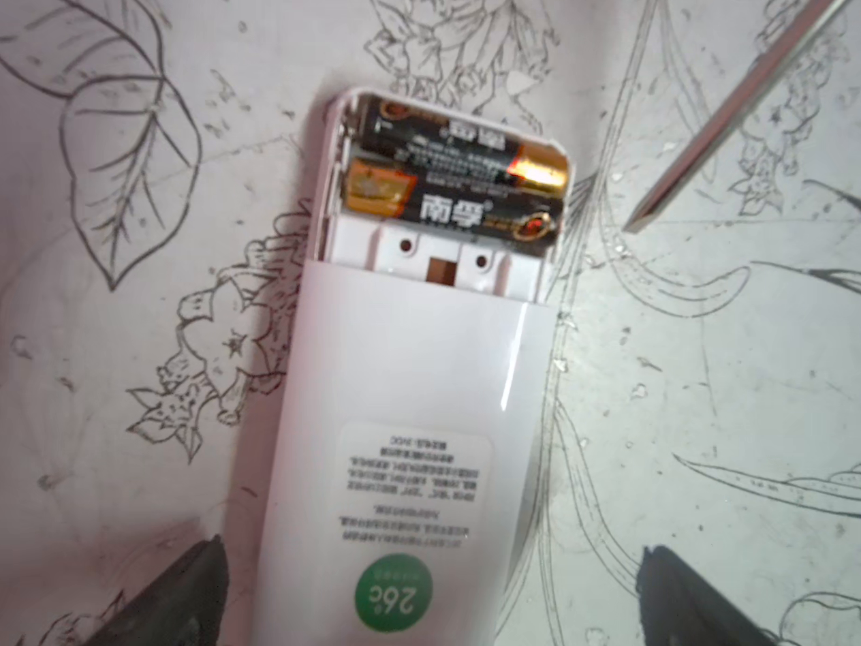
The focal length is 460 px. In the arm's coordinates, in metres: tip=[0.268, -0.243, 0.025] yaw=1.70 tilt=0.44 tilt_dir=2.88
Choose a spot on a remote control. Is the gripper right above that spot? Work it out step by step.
Remote control: at (402, 406)
Spot straight below the gripper: (425, 577)
Offset right in the image ≈ -0.005 m
Offset up in the image ≈ 0.034 m
Image right, in the arm's axes = (cos(yaw), sin(yaw)) = (cos(1.70), sin(1.70)) = (-0.129, 0.992)
Image up, in the arm's axes = (-sin(yaw), cos(yaw)) = (-0.992, -0.129)
Move = offset right × image right + offset up × image up = -0.005 × (-0.129, 0.992) + 0.034 × (-0.992, -0.129) = (-0.033, -0.009) m
Goal = tip + move = (0.268, -0.243) + (-0.033, -0.009) = (0.235, -0.252) m
Length of the move = √((-0.033)² + (-0.009)²) = 0.034 m
Lined up (within 0.02 m)? 0.034 ≥ 0.02, so no
